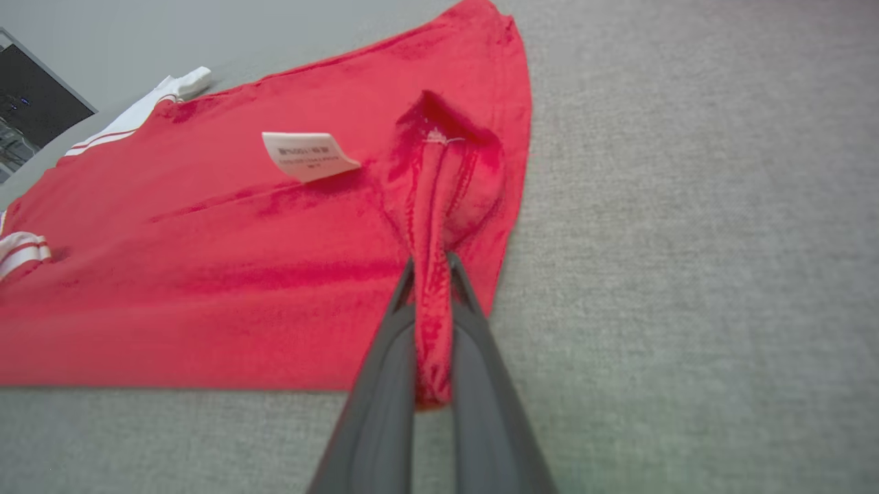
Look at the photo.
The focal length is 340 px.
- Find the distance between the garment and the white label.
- 65mm
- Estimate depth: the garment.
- 145mm
